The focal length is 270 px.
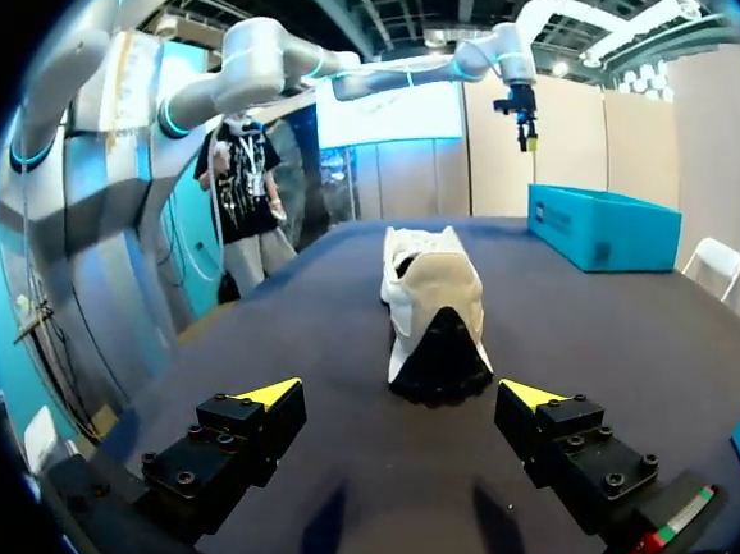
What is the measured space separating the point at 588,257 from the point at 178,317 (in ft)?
8.588

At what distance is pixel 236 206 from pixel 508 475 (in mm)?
1461

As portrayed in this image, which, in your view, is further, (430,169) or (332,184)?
(332,184)

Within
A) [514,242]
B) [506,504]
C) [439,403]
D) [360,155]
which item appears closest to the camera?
[506,504]

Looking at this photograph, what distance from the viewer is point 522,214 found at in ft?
6.419

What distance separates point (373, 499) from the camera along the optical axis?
0.422 feet

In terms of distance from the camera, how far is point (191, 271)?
2044 mm

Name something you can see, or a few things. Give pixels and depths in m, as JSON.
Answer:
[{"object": "shoe", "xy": [406, 387], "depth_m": 0.208}]

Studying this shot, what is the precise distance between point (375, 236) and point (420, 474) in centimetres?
68.9

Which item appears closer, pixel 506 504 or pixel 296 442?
pixel 506 504

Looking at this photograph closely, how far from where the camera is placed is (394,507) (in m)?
0.121

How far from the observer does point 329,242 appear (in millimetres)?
779

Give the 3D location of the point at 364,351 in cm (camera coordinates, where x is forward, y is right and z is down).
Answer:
(28.6, -0.7, 8.1)

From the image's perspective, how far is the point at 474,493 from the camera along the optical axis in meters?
0.119

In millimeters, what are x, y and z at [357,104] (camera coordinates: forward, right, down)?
(1672, -122, -1254)

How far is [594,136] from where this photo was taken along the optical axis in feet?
5.130

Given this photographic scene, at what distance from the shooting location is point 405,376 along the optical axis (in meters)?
0.209

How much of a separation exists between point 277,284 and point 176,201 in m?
2.114
